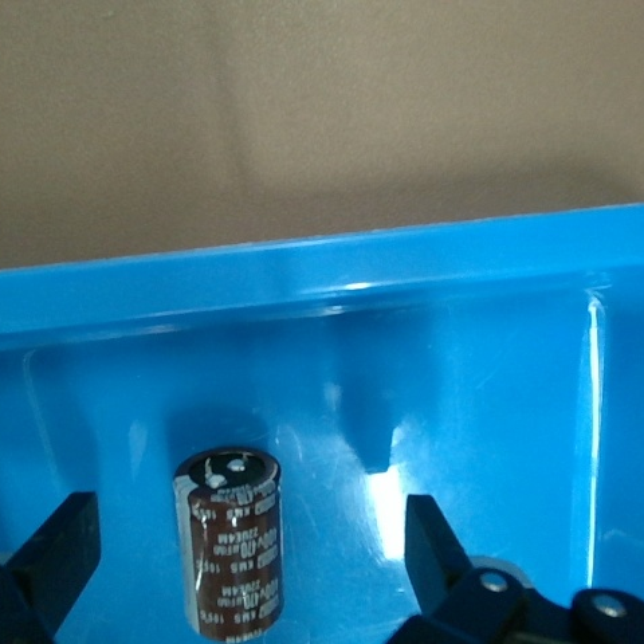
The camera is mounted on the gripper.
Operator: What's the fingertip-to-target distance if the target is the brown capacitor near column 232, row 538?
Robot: 1.2 in
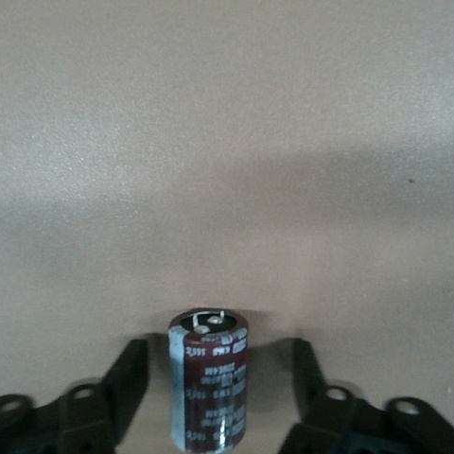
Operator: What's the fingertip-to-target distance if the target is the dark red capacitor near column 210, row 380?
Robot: 1.5 in
